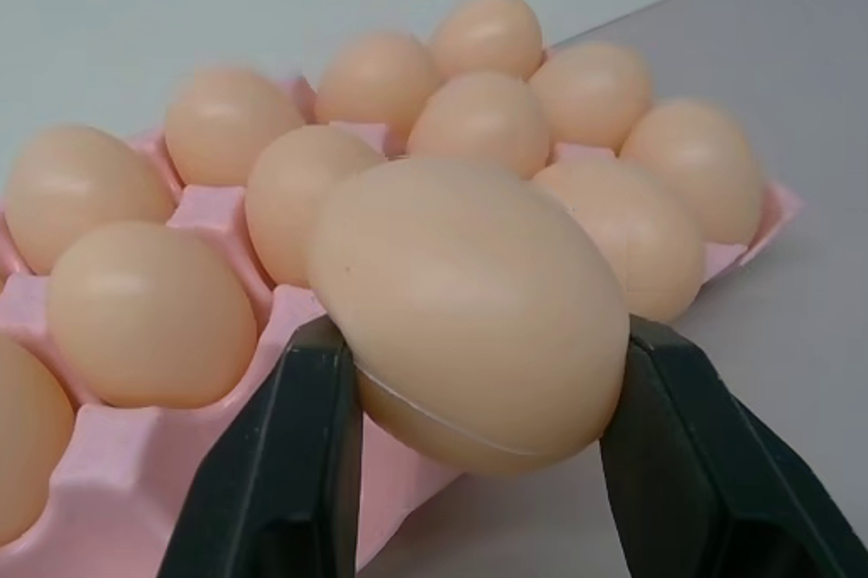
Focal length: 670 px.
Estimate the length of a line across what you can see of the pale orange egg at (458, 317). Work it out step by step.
True size ~ 3.6 cm
Edge pixels: (355, 363), (601, 255)
Apparent size = sqrt((601 - 355)**2 + (363 - 255)**2) = 269 px
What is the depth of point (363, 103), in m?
0.194
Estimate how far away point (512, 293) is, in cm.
8.0
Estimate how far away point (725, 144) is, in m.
0.179
